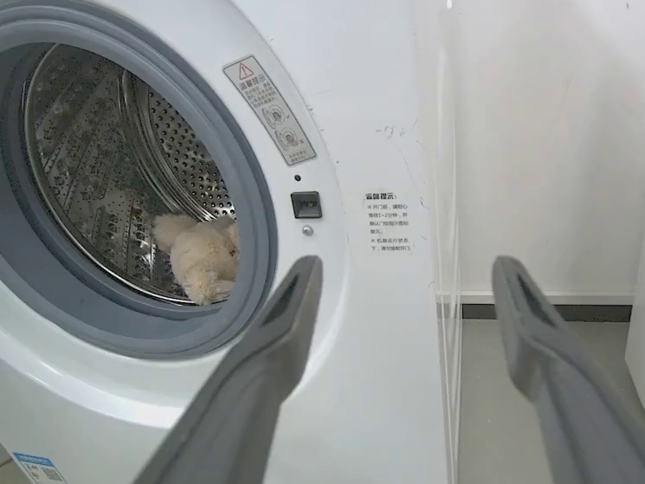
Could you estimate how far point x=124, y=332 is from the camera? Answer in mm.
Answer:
504 millimeters.
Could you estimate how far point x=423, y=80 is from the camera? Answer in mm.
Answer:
276 millimeters.
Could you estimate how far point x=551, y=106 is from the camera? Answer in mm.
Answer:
693 millimeters.
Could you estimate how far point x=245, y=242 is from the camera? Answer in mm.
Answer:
380 millimeters.
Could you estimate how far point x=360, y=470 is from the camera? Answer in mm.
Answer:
450 millimeters.
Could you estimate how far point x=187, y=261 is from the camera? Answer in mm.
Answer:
572 millimeters.
